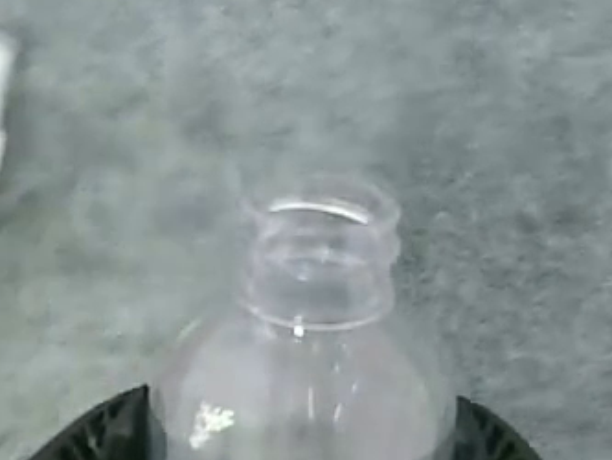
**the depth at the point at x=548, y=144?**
23.2 centimeters from the camera.

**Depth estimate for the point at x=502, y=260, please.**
About 22.6 centimeters.

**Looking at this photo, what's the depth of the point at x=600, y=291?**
Roughly 22.4 centimeters.

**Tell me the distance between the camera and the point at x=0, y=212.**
Close to 22.9 centimeters.

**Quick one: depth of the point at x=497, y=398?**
I'd estimate 21.8 centimeters.

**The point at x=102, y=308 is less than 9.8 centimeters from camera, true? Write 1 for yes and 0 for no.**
0

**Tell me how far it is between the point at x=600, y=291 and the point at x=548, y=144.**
Roughly 4.3 centimeters.

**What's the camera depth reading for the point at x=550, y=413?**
Depth: 21.7 centimeters.

